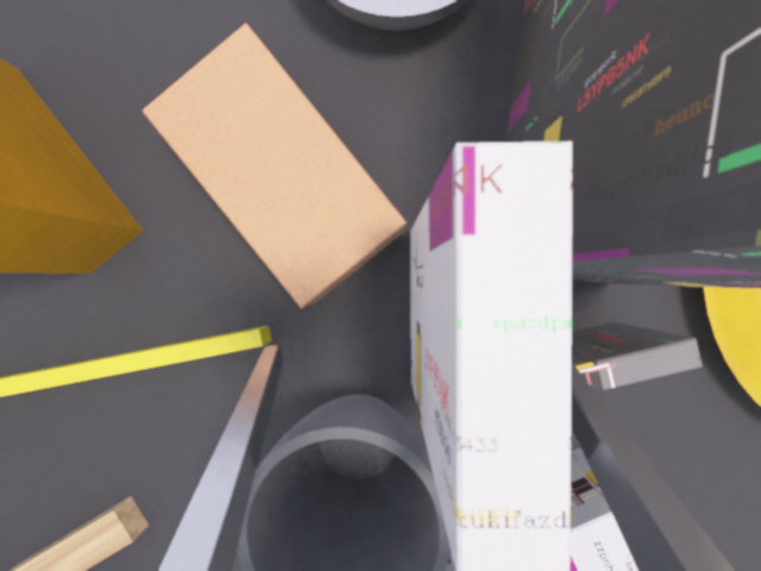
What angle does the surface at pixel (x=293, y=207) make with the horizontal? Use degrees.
0°.

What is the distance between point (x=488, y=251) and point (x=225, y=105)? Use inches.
6.1in.

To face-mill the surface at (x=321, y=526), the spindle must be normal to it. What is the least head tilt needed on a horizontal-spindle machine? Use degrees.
11°.

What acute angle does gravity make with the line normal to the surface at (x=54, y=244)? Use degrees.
90°.

